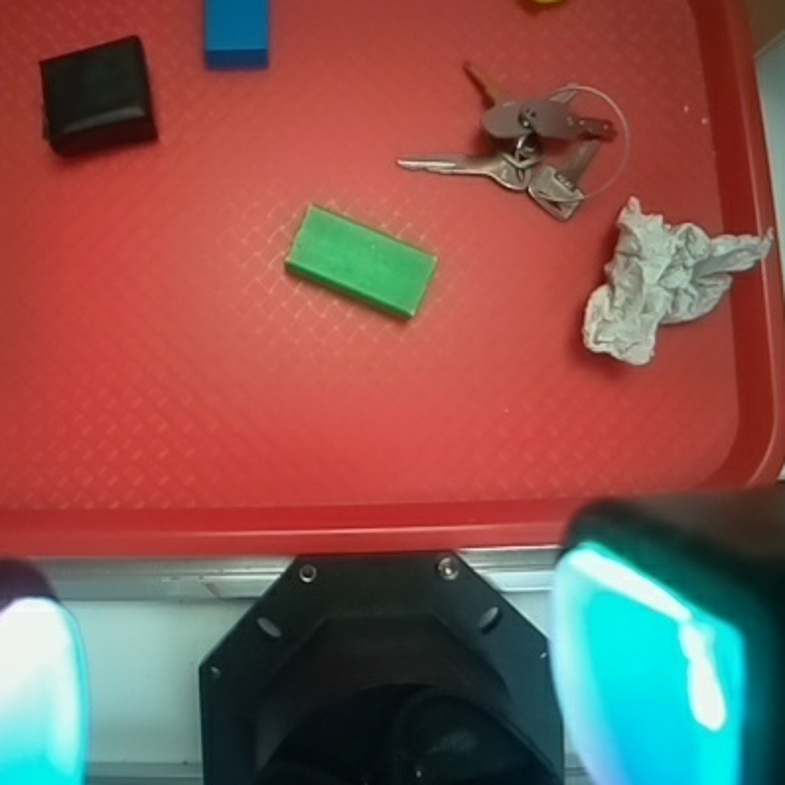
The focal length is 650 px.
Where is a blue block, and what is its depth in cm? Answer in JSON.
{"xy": [239, 2], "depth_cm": 29.6}
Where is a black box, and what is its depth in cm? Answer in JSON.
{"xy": [95, 93], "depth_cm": 27.8}
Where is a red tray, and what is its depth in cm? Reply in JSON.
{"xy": [121, 381], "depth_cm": 28.9}
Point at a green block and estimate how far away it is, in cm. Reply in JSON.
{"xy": [359, 263], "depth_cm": 28.3}
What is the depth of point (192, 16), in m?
0.305
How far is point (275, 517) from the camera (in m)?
0.280
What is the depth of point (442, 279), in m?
0.297
